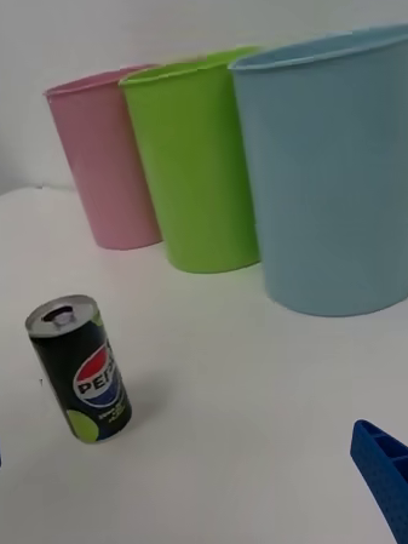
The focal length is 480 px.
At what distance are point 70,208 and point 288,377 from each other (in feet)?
2.17

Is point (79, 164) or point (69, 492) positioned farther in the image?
point (79, 164)

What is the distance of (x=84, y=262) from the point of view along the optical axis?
0.67m

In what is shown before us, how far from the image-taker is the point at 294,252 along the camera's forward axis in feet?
1.42

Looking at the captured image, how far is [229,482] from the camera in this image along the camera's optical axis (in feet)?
0.99

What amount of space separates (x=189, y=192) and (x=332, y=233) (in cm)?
17.9

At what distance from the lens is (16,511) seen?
0.995ft

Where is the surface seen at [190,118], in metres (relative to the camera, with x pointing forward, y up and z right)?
(0.484, 0.152, -0.014)

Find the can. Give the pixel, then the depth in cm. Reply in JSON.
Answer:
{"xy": [82, 371], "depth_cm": 32.2}

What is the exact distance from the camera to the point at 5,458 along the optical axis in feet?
1.15

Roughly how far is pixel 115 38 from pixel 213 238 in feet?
1.34

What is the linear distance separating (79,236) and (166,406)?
1.508ft

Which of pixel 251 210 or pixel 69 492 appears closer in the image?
pixel 69 492

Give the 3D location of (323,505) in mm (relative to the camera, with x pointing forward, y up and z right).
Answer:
(276, -138, 71)

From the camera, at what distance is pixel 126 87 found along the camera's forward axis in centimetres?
50.4

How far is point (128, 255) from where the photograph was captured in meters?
0.66

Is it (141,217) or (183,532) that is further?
(141,217)

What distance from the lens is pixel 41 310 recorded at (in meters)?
0.34
